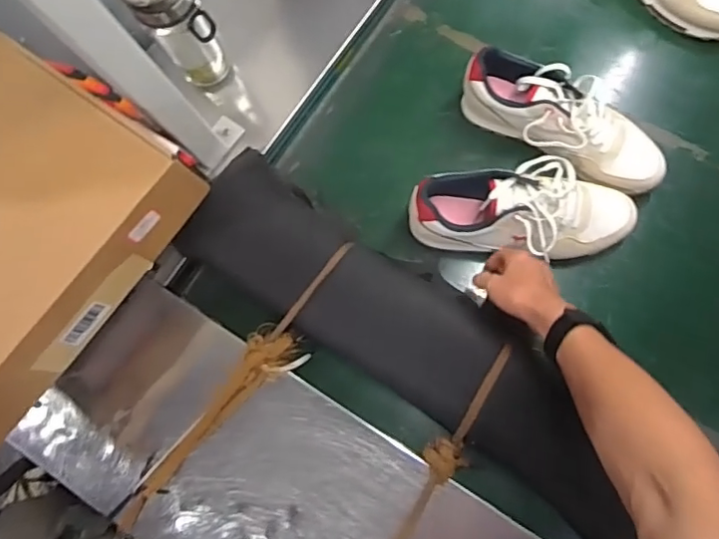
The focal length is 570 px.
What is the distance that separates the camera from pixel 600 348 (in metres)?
0.491

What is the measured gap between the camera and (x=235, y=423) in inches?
28.21

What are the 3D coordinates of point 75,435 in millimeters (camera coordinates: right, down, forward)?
(-336, 197, 744)

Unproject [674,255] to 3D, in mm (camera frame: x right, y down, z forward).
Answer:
(434, -19, 732)

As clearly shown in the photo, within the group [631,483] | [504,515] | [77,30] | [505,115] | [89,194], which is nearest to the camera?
[631,483]

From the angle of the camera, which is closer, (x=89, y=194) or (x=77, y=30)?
(x=77, y=30)

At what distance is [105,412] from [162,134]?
35.4 centimetres

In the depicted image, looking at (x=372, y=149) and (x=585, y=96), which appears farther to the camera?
(x=372, y=149)

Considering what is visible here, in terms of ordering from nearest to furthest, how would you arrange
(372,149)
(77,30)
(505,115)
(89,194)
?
1. (77,30)
2. (89,194)
3. (505,115)
4. (372,149)

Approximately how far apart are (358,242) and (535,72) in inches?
12.89

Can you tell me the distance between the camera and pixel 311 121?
2.735 ft

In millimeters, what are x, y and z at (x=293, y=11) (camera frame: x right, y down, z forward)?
(-111, -453, 977)

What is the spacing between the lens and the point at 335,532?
678 millimetres

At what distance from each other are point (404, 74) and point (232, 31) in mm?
312

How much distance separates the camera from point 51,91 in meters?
0.612

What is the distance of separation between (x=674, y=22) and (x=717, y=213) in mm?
304

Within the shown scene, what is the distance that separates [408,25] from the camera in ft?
2.773

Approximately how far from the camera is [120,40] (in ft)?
1.799

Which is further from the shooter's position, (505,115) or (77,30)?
(505,115)

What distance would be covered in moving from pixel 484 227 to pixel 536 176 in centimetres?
9.0

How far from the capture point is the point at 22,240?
23.57 inches

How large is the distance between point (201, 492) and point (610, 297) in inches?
22.17

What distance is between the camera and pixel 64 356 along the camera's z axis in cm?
62.2
